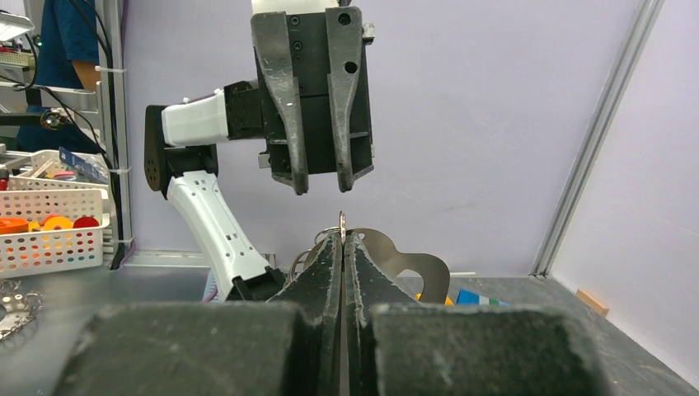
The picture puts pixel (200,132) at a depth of 44.3 centimeters.
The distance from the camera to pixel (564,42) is 74.4 centimeters.
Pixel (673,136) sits 69.1 centimeters from the camera.
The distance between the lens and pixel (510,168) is 83.4 centimeters.
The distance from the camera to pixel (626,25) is 75.8 centimeters.
